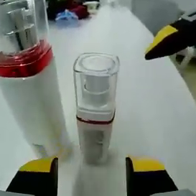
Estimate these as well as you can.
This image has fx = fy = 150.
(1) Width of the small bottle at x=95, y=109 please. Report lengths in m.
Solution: 0.027 m
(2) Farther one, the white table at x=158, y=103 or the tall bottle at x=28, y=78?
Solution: the white table
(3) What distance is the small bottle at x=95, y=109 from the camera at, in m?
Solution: 0.101 m
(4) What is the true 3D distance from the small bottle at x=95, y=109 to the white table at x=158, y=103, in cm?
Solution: 18.1 cm
